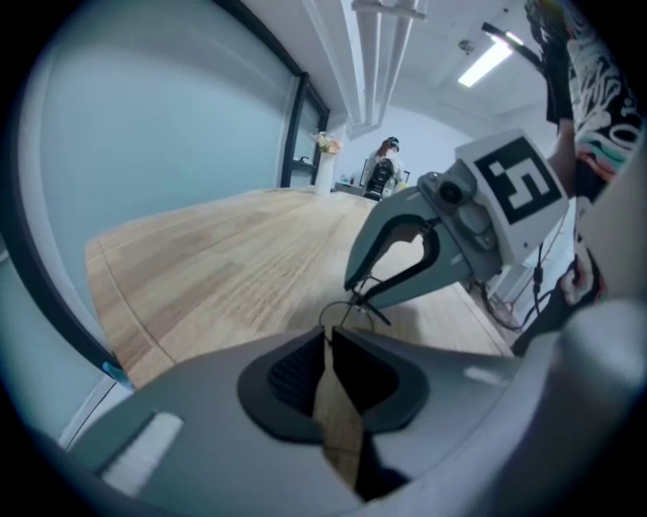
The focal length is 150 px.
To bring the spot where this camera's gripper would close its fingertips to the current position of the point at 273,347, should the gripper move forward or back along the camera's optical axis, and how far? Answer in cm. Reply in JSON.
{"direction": "back", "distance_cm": 3.6}

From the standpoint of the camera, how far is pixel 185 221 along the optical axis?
10.35 inches

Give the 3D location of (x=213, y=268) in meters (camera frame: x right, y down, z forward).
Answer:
(-0.146, 0.019, 0.173)

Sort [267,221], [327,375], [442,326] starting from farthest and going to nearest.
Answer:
1. [267,221]
2. [442,326]
3. [327,375]

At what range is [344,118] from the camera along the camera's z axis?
5.855ft

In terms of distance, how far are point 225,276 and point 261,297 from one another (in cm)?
5.8

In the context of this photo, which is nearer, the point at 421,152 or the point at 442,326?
the point at 442,326

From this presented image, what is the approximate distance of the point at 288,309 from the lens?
150 millimetres

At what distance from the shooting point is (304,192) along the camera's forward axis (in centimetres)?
83.7

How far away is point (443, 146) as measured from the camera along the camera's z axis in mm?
2296

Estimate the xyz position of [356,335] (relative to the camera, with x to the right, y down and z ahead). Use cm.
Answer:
(2.0, 5.4, 9.3)

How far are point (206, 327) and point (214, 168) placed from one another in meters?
0.98

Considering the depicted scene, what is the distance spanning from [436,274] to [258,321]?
163 millimetres

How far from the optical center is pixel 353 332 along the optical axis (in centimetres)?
9.8

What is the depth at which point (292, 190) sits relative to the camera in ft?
2.78

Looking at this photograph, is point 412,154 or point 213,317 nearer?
point 213,317

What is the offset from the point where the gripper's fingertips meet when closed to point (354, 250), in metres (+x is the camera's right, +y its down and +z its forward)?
(0.020, -0.056, 0.034)

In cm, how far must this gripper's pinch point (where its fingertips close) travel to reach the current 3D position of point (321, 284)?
8.7

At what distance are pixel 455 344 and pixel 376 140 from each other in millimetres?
3588

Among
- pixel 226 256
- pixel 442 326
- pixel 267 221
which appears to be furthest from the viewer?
pixel 267 221

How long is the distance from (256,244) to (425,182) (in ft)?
0.81

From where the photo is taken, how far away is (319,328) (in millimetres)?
108

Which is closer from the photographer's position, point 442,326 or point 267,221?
point 442,326

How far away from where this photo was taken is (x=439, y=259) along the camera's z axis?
110 mm

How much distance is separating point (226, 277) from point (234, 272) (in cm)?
1.3

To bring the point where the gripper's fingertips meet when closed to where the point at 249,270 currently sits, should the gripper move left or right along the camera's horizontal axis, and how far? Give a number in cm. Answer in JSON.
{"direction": "left", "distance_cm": 10.8}

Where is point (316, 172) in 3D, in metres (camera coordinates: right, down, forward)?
(-0.133, -1.271, 2.195)
